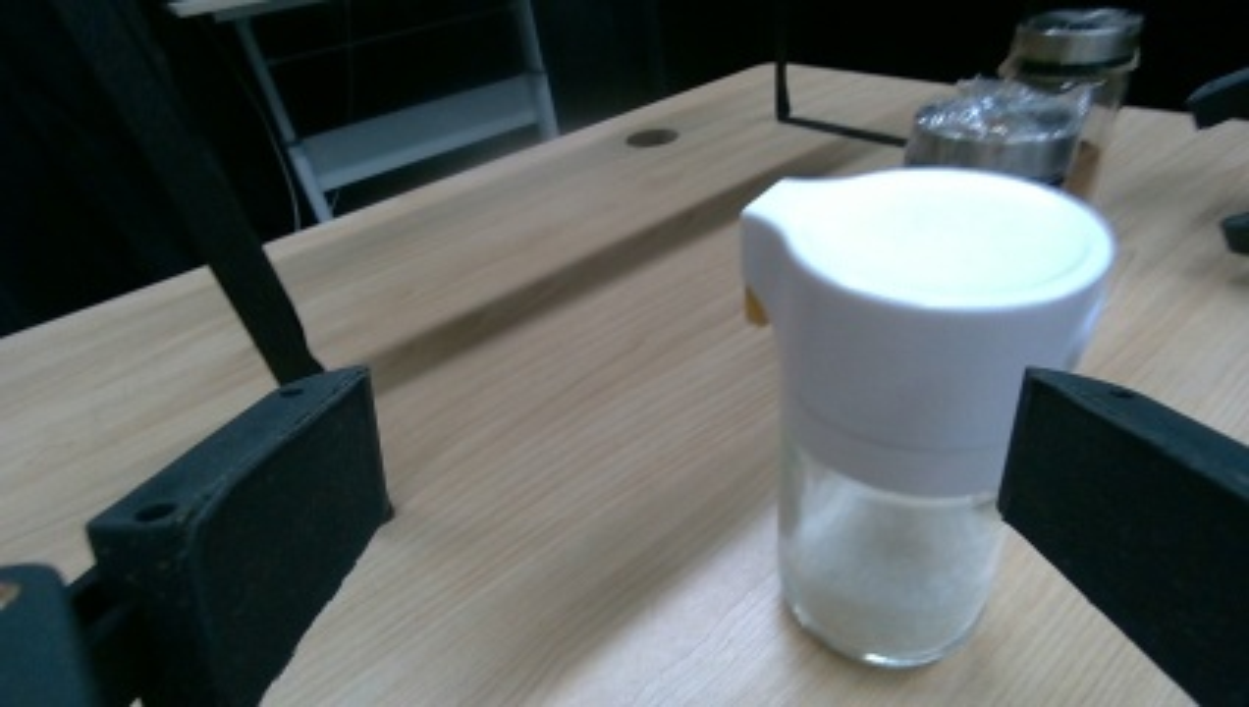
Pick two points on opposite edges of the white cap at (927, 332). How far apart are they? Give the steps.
True size ≈ 7.2 cm
Edge pixels: (927, 169), (927, 493)
Size in the image = 493 - 169 = 324 px
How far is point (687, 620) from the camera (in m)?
0.208
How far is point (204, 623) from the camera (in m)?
0.056
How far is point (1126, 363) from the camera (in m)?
0.274
